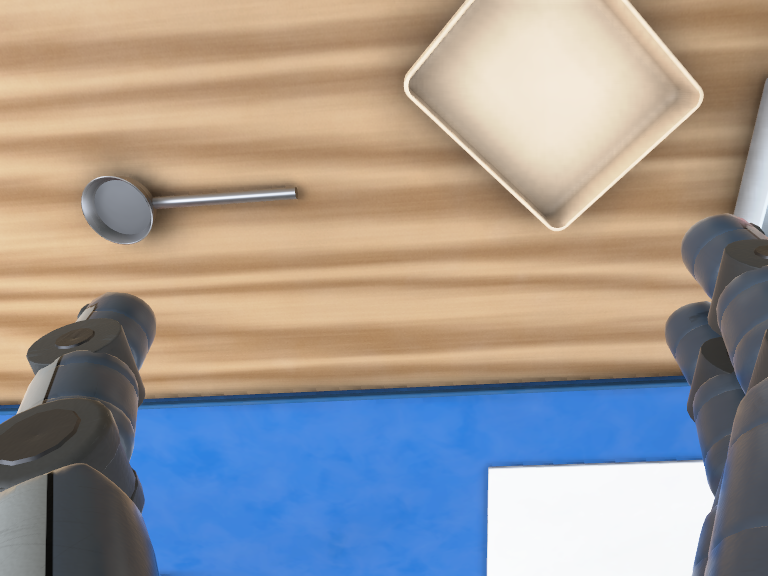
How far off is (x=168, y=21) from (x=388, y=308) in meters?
0.28

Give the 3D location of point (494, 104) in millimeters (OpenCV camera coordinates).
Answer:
(81, -134, 366)

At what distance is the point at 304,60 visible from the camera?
36.0 centimetres

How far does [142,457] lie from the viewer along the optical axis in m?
0.53

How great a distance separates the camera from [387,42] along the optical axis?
35.3 cm

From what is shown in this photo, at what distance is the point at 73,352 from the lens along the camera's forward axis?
10.1 cm

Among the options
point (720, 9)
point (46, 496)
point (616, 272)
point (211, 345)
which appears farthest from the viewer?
point (211, 345)

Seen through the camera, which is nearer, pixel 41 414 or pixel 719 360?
pixel 41 414

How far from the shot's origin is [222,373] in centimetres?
48.8

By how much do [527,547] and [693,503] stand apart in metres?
0.18

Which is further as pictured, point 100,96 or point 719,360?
point 100,96

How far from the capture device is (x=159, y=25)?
35.3 cm

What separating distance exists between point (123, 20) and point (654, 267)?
1.481 feet

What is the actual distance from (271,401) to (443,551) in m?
0.28

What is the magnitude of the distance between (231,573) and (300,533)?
0.391 ft

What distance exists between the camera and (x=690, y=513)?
0.53 metres

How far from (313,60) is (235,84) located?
61 mm

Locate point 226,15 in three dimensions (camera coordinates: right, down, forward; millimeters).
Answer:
(-110, -190, 349)

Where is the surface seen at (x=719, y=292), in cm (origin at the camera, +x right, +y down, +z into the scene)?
(6.6, 0.1, 9.8)

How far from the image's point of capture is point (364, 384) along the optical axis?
0.49 meters

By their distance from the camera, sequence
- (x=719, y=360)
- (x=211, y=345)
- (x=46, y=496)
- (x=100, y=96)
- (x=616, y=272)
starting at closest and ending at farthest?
(x=46, y=496) < (x=719, y=360) < (x=100, y=96) < (x=616, y=272) < (x=211, y=345)

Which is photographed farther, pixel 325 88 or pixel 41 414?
pixel 325 88

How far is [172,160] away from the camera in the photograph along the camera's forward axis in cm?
39.6
